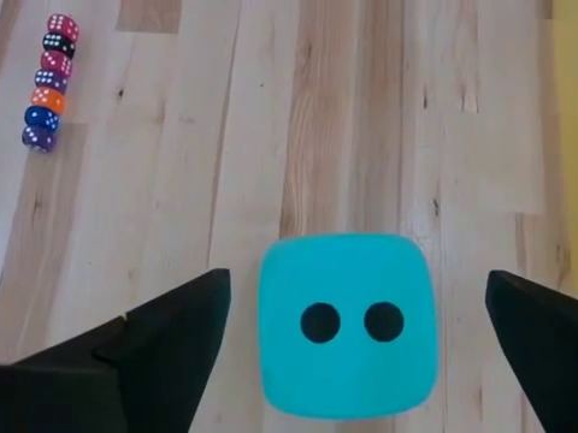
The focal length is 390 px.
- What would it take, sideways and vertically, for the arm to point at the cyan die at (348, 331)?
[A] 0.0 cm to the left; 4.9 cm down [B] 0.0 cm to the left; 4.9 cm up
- A
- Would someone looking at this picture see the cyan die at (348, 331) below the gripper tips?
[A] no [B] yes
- B
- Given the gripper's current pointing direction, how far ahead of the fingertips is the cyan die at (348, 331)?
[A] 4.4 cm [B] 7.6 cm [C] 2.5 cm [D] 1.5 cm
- A
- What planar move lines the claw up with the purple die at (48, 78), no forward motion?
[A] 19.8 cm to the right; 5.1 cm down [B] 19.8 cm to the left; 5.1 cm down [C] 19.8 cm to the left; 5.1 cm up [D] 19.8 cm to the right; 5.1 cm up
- C
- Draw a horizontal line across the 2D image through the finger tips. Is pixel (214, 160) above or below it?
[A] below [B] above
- B
